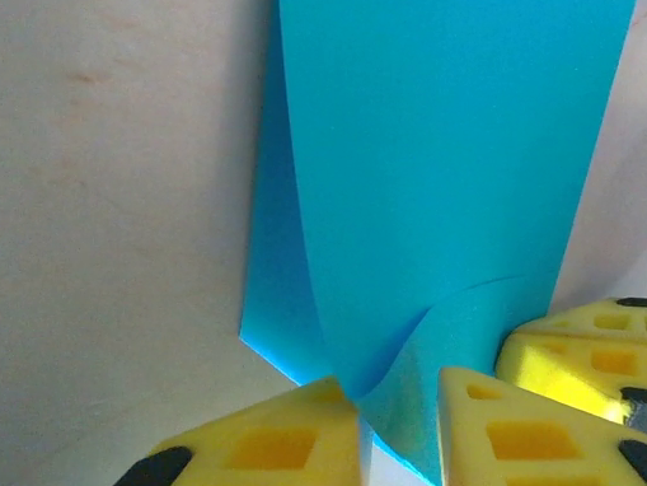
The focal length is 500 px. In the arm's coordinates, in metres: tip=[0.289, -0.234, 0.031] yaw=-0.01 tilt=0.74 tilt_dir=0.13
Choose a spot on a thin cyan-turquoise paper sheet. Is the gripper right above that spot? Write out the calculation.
Thin cyan-turquoise paper sheet: pixel (444, 48)
Going straight down, the gripper lands at: (374, 370)
Gap right in the image ≈ 0.021 m
Gap up in the image ≈ 0.060 m
Image right, in the arm's axes = (cos(yaw), sin(yaw)) = (cos(-0.01), sin(-0.01)) = (1.000, -0.010)
Image up, in the arm's axes = (-sin(yaw), cos(yaw)) = (0.010, 1.000)
Move = gap right × image right + gap up × image up = 0.021 × (1.000, -0.010) + 0.060 × (0.010, 1.000) = (0.022, 0.060) m
Goal = tip + move = (0.289, -0.234) + (0.022, 0.060) = (0.311, -0.174) m
Length of the move = √(0.022² + 0.060²) = 0.064 m
Lined up (within 0.02 m)? 0.064 ≥ 0.02, so no
